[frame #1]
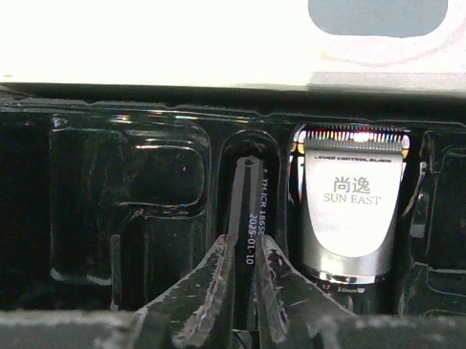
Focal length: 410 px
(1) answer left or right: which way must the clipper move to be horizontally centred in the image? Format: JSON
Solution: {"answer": "left"}
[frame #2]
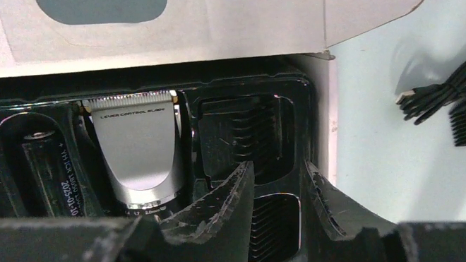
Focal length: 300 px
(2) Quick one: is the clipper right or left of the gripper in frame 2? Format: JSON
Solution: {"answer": "left"}
